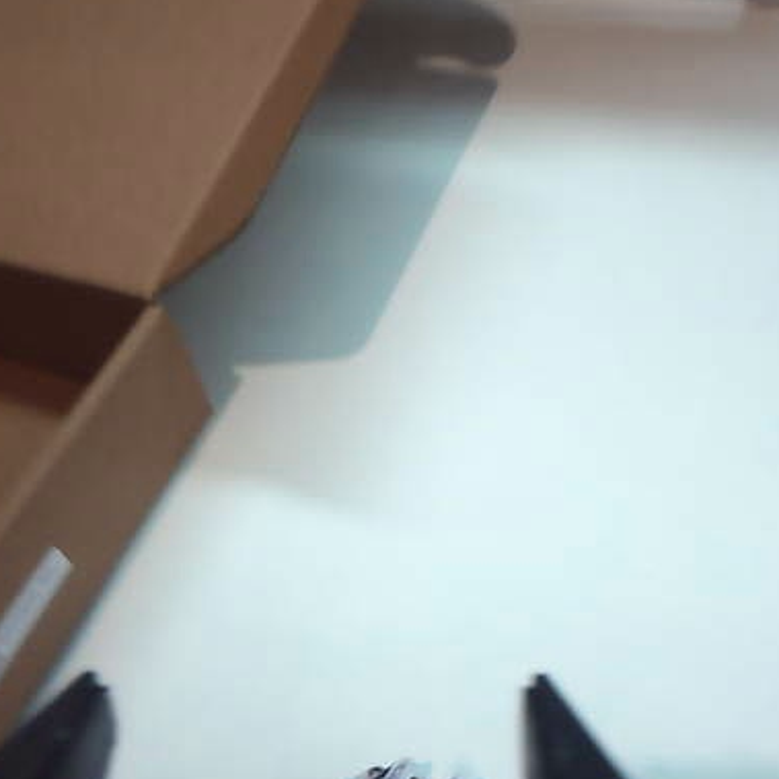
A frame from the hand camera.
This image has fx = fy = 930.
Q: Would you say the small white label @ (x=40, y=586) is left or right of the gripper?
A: Hmm, left.
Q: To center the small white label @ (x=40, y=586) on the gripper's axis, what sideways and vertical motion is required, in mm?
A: Go 100 millimetres to the left and 118 millimetres down.
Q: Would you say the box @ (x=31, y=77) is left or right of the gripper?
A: Hmm, left.
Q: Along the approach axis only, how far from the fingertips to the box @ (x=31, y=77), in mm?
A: 308 millimetres ahead.
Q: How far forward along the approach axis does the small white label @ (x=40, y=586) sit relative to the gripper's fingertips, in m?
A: I'd say 0.129 metres.
